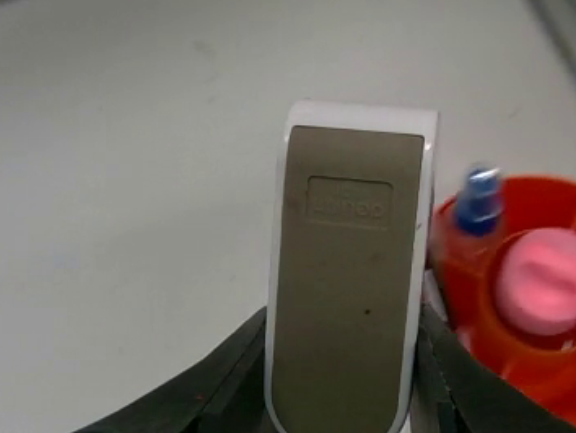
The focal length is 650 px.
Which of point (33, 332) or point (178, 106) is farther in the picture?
point (178, 106)

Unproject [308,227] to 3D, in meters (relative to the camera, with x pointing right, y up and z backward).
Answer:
(0.004, -0.002, -0.115)

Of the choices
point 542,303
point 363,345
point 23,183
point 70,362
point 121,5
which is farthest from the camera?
point 121,5

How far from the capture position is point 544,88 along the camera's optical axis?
46.9 cm

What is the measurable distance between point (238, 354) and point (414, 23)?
1.496 ft

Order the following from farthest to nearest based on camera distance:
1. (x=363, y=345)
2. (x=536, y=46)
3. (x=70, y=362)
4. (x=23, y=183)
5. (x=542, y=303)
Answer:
(x=23, y=183)
(x=536, y=46)
(x=70, y=362)
(x=542, y=303)
(x=363, y=345)

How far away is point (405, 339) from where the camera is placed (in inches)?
4.49

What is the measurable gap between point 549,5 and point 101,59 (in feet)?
1.22

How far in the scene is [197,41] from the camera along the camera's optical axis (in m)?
0.55

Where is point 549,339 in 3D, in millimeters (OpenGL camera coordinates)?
(120, -56, -282)

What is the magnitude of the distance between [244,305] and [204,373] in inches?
13.42

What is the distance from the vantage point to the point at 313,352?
11.6 centimetres

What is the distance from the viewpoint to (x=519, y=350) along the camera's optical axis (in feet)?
0.94

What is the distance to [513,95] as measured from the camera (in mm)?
472

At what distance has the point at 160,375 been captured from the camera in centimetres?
43.2

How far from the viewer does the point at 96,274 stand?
1.550 ft

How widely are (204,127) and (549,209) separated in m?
0.27

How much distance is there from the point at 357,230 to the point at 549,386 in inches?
10.05

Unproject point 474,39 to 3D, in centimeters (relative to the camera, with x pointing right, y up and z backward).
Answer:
(14.7, 14.0, -49.9)

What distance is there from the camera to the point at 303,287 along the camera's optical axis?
11.5cm

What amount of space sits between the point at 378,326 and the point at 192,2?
50.5 centimetres

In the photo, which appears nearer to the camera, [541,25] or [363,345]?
[363,345]

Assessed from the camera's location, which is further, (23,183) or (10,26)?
(10,26)
